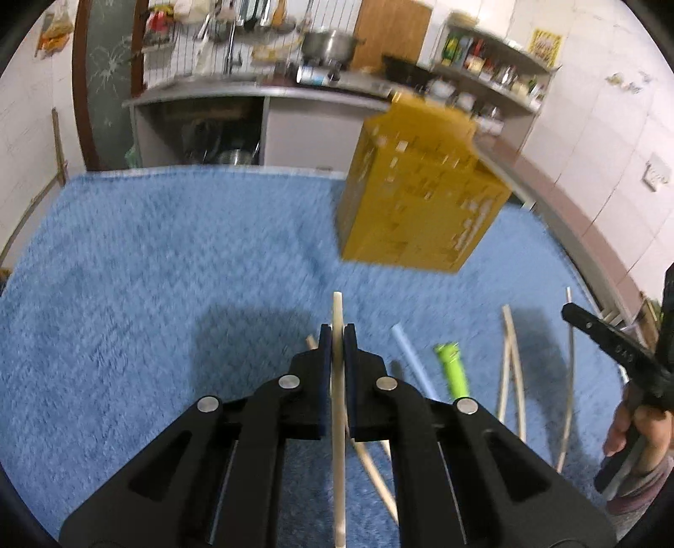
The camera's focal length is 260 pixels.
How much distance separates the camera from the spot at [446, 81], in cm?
~119.4 centimeters
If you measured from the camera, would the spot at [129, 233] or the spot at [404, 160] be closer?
The spot at [404, 160]
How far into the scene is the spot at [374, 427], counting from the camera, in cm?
~6.0 centimeters
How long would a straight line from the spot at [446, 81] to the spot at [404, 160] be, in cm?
~159.4 centimeters
